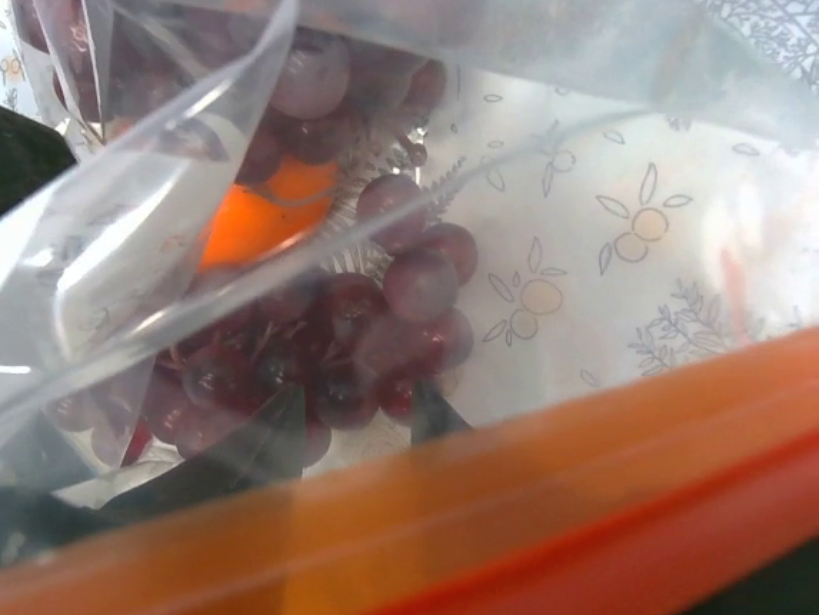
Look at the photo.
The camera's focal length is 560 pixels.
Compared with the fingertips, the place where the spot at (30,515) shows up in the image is lower.
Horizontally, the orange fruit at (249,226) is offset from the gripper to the left.
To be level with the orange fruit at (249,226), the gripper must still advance 1.8 in.
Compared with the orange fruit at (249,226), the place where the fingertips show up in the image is lower.
